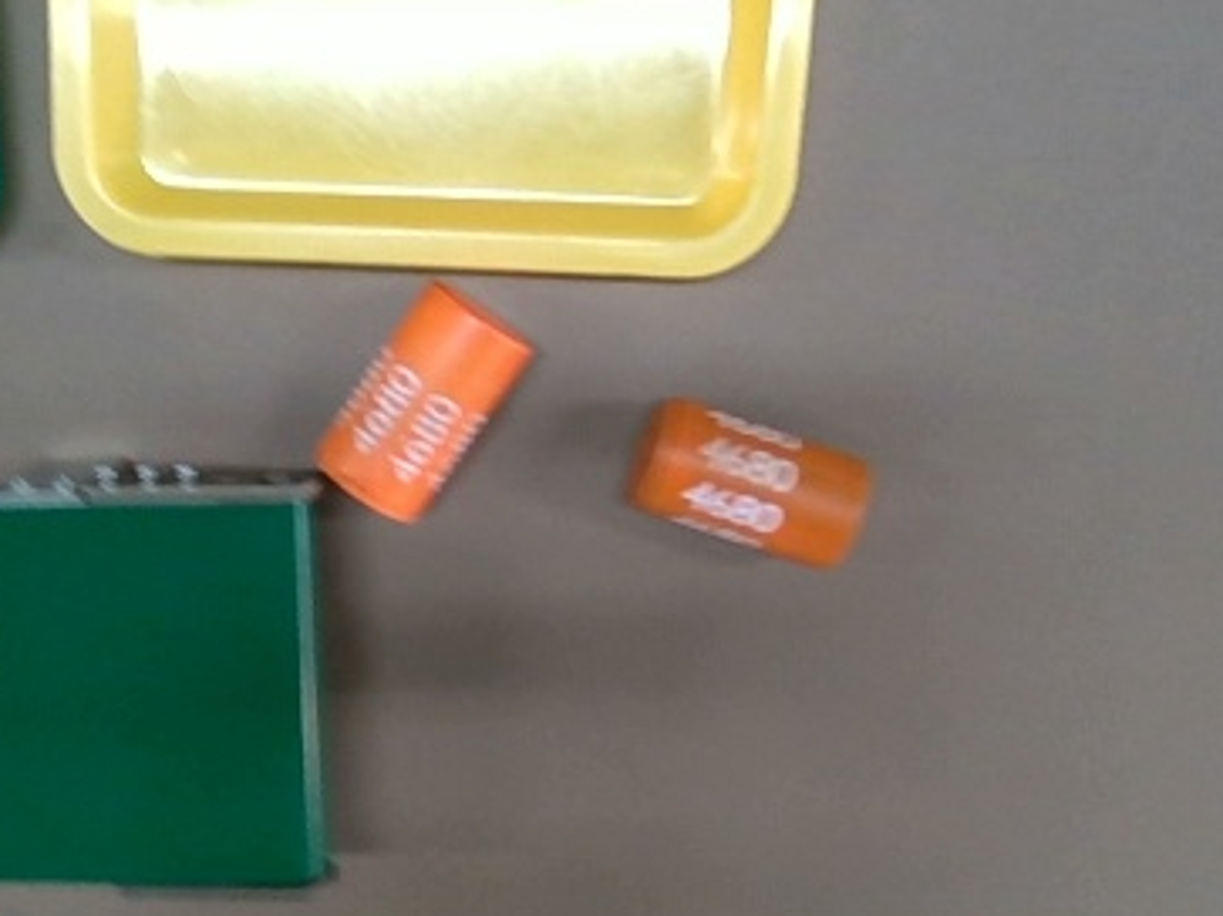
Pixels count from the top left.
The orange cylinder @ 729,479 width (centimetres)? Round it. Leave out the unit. 4
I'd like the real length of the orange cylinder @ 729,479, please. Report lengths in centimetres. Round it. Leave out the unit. 8
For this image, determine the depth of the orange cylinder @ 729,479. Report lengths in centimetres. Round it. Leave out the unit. 48
